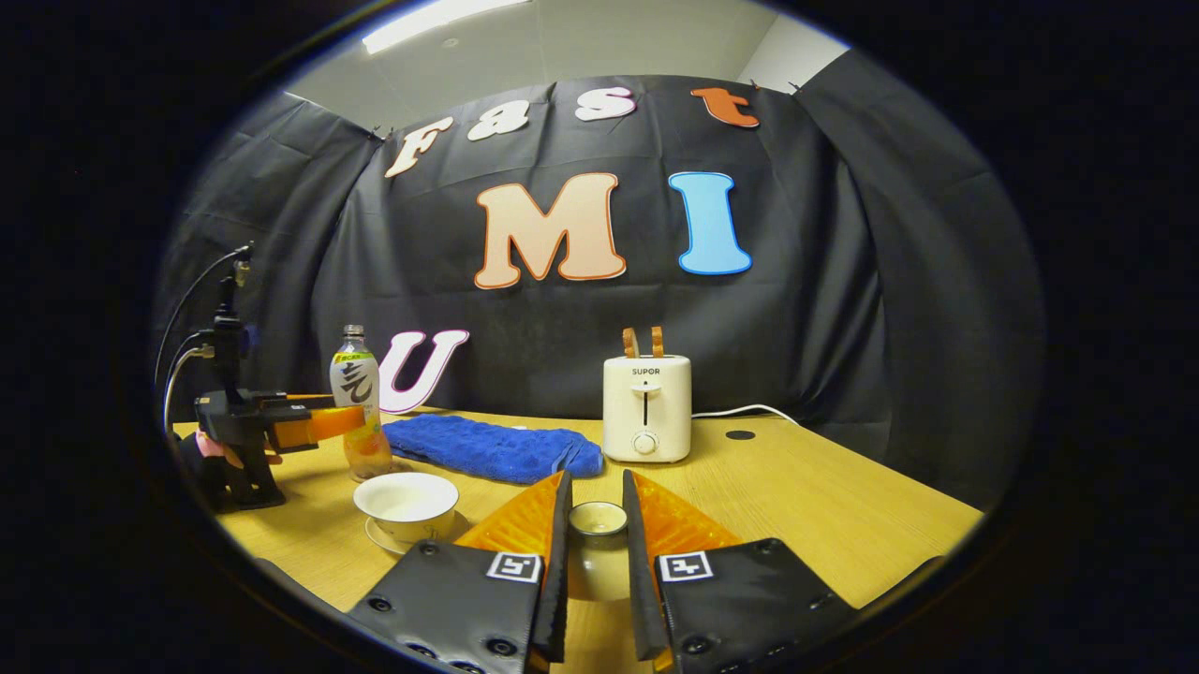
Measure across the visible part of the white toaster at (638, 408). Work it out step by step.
Real size ≈ 12.8 cm
Edges: (603, 408), (690, 408)
Size in pixels = 690 - 603 = 87 px
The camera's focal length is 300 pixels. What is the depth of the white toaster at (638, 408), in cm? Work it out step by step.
Distance from the camera = focal length × real size / size in pixels = 300 × 12.8 / 87 = 44.1 cm
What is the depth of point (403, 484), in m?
0.201
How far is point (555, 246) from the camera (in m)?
0.711
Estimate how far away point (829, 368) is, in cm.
61.0
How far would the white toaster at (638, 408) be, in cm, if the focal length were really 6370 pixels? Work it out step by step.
Distance from the camera = focal length × real size / size in pixels = 6370 × 12.8 / 87 = 937.2 cm
